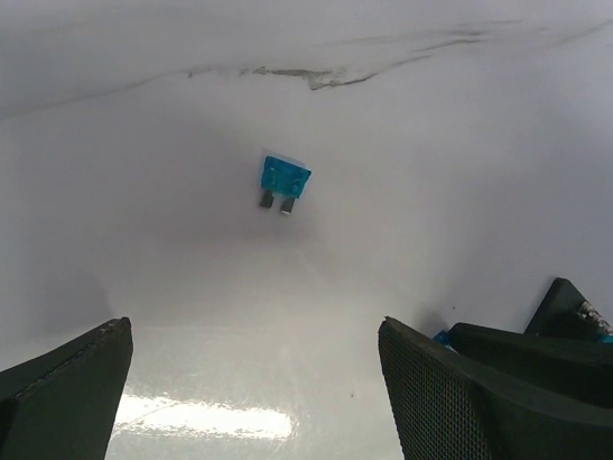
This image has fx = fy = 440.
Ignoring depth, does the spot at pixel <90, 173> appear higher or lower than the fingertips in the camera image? higher
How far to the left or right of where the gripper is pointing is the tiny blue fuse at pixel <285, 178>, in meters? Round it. 0.02m right
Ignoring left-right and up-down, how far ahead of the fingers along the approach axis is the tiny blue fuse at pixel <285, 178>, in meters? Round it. roughly 0.06m
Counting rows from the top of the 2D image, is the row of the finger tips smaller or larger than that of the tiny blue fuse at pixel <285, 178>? larger
